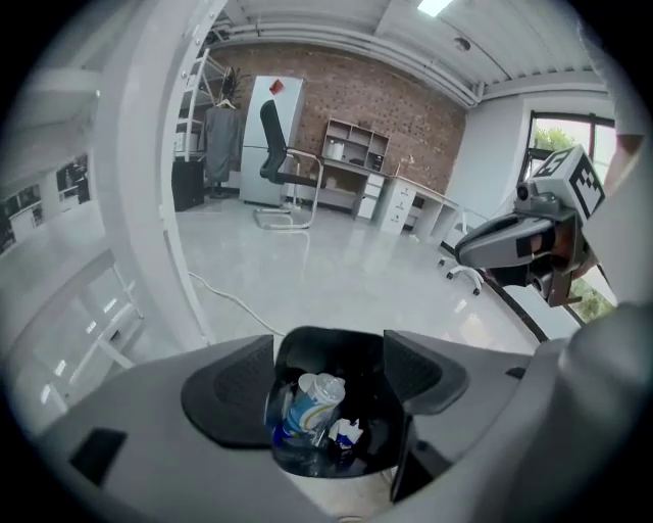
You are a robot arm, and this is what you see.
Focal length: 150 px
Q1. Along the camera's depth axis, how much farther is the surface at x=397, y=143 than the black chair at x=281, y=164, in feet?
A1. 3

Q2. Tell me how far into the scene the surface at x=440, y=139 sits, measured from the camera. Use feet.
A2. 6

Q3. What is the direct line distance between the black chair at x=281, y=164 and the surface at x=431, y=217, in feet?
A3. 7

Q4. Between the surface at x=254, y=125 and the surface at x=415, y=151, how much farther out is the latter, in feet?
A4. 2

Q5. How far from the camera would you say the surface at x=243, y=275 is, in feet?
A5. 2

Q6. Estimate how far from the lens the surface at x=230, y=188 is. Use feet.
A6. 7

Q7. What's the spatial distance between the surface at x=397, y=143 and the surface at x=254, y=125, in feet?
A7. 7

Q8. What's the camera depth reading for the surface at x=431, y=217, in feet?
A8. 7

